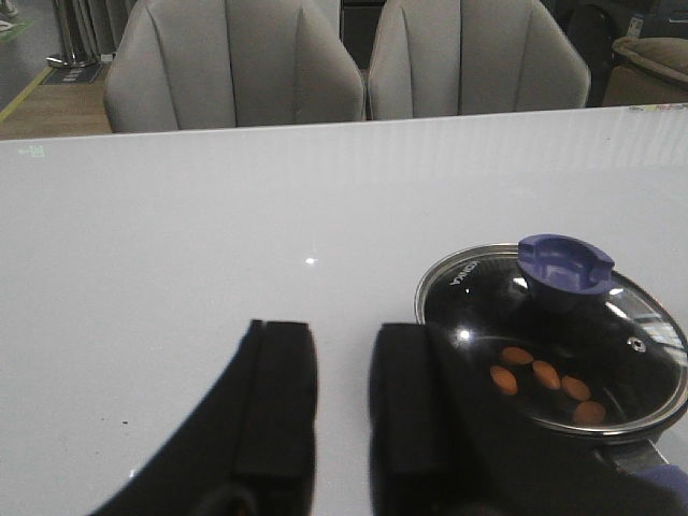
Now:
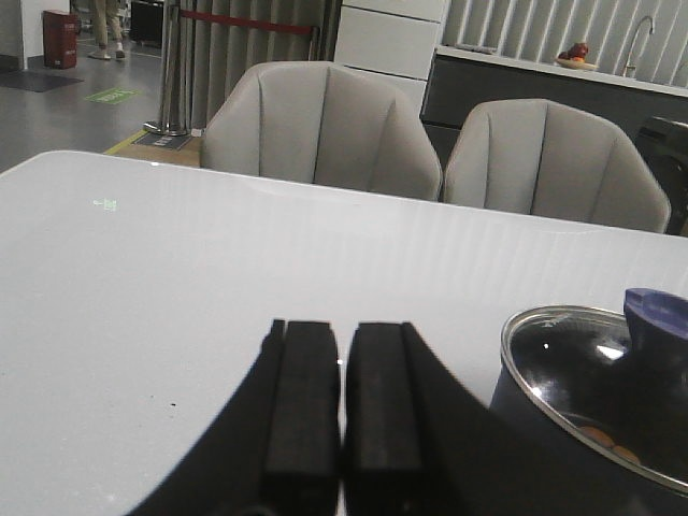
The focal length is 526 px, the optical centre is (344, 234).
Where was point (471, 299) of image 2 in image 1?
[401, 230]
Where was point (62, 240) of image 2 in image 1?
out of view
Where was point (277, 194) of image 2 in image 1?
[195, 147]
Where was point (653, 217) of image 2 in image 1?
[575, 87]
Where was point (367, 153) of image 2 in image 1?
[284, 73]
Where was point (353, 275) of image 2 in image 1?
[284, 230]
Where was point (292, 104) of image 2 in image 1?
[193, 34]
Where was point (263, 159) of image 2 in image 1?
[176, 101]
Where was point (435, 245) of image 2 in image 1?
[363, 174]
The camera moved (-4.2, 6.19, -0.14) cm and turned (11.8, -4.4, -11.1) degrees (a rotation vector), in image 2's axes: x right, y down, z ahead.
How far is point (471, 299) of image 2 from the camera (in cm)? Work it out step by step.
Same point in image 1: (401, 230)
Lens distortion: small
Without the rotation = (401, 230) rotated by (-11.8, 4.4, 11.1) degrees = (433, 355)
Disparity in y = 355 - 299 = 56 px
Pixels from centre = 355 - 234 = 121 px
Depth = (focal length * move down - pixels from centre * move ahead) / disparity = (526 * 6.19 - 121 * (-0.14)) / 56 = (3255.94 - (-16.94)) / 56 = 3272.88 / 56 = 58.4 cm
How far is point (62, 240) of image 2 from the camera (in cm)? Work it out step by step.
Same point in image 1: out of view, so can't triangulate
Depth ≈ 55.4 cm
